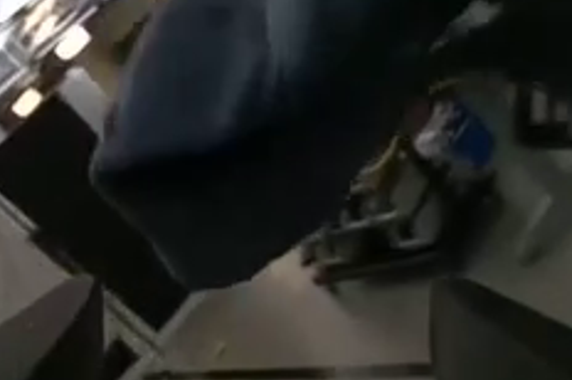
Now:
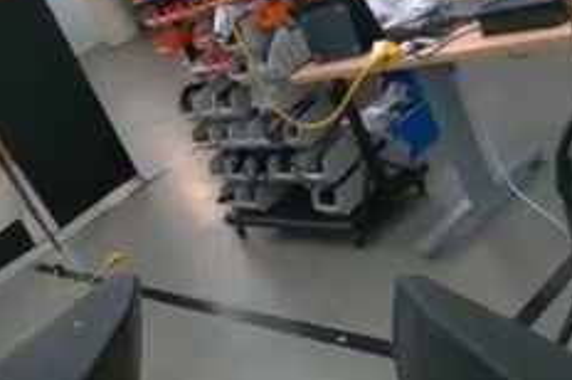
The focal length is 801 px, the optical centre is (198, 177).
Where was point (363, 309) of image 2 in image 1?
hidden
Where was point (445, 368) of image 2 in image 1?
on the gripper
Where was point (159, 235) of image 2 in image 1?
[254, 314]
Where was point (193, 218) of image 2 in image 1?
[283, 288]
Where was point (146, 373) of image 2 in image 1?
out of view
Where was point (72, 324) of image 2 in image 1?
on the gripper
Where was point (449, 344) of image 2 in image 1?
on the gripper
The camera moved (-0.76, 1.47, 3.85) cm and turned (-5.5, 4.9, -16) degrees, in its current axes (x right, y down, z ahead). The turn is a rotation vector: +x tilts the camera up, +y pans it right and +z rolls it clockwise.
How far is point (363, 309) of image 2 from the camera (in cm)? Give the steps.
Same point in image 1: hidden, so can't triangulate
Depth by eye ≈ 283.8 cm
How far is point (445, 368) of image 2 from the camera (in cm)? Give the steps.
Same point in image 1: it moves with the camera, so can't triangulate
Depth by eye ≈ 8.8 cm
